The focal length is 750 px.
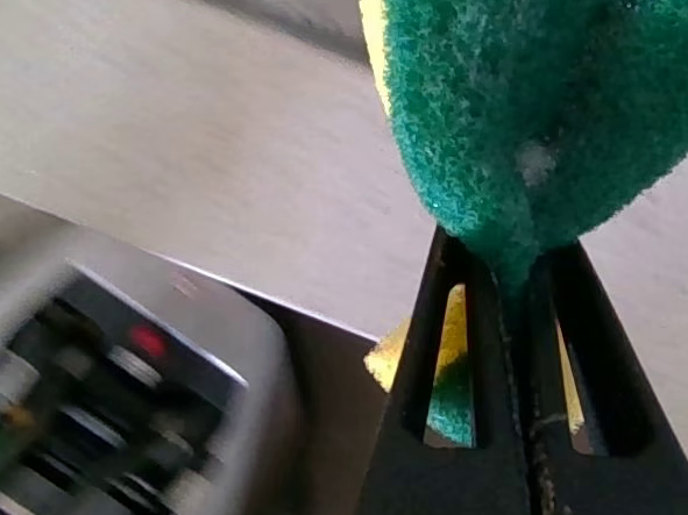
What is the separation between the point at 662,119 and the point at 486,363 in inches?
1.54

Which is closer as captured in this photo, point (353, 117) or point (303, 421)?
point (353, 117)

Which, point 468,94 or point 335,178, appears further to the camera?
point 335,178

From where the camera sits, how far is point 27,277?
1.096 metres

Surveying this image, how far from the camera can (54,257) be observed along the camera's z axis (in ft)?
3.585

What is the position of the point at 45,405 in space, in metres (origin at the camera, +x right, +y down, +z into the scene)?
(-0.417, 0.211, 1.112)

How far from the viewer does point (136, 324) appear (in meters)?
1.096

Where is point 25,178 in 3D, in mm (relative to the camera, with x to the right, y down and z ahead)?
(-127, -32, 318)

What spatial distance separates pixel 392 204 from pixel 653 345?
0.408 feet

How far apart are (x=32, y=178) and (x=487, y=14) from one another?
271mm

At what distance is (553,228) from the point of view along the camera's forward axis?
104mm

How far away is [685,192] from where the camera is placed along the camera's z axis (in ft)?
0.937

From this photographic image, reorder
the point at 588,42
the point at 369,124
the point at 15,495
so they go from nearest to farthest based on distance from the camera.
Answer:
1. the point at 588,42
2. the point at 369,124
3. the point at 15,495

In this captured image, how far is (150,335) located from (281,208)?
83.6 centimetres

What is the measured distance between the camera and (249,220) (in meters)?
0.309

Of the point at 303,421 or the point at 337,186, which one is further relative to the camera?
the point at 303,421

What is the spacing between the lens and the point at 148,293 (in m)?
1.074

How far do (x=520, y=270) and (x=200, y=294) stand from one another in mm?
994

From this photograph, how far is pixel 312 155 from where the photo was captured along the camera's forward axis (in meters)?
0.300

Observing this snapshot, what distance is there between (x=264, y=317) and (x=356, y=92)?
0.816 meters

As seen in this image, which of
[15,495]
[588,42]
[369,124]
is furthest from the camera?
[15,495]

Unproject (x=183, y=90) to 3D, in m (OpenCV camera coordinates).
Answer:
(-0.062, -0.066, 0.303)

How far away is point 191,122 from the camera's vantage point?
30.5 centimetres
